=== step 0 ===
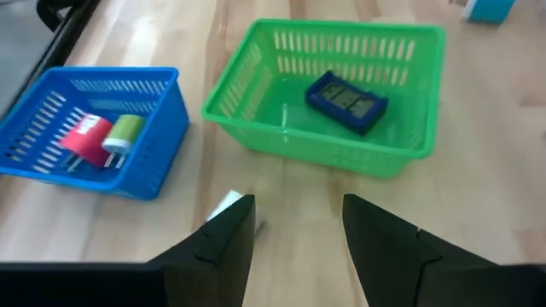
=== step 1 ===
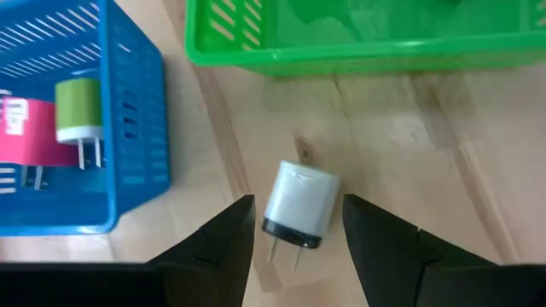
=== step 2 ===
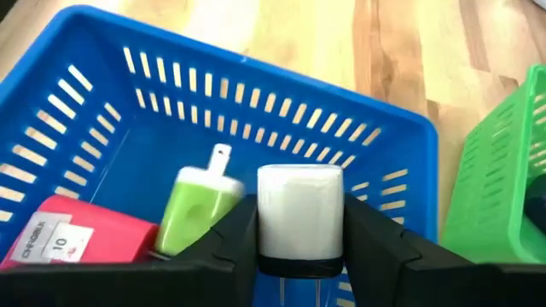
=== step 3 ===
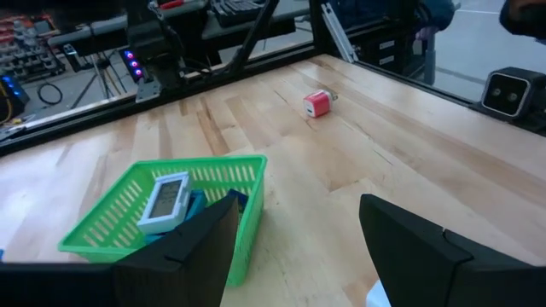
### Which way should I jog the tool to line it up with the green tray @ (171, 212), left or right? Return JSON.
{"estimate": "left"}

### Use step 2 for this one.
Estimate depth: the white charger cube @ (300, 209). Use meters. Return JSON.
{"estimate_m": 0.084}

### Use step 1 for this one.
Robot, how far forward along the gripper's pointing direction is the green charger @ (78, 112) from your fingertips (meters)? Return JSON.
{"estimate_m": 0.051}

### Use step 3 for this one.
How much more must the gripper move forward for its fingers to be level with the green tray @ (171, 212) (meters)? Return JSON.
{"estimate_m": 0.107}

